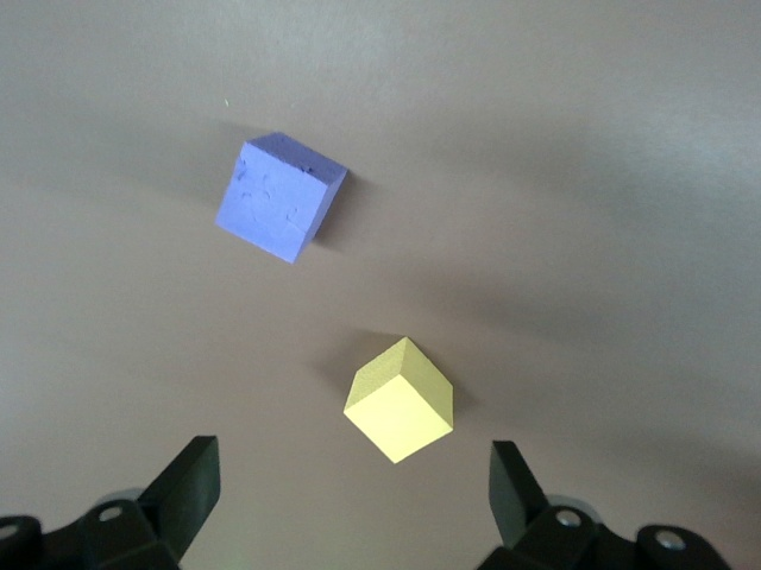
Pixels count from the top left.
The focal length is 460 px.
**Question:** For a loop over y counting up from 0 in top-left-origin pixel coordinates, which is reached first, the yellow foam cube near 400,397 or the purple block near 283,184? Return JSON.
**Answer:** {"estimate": "the purple block"}

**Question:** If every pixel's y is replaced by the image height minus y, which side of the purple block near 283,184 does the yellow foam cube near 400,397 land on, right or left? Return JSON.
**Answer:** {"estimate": "right"}

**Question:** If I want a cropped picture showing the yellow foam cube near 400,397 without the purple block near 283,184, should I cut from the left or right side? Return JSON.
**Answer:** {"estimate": "left"}

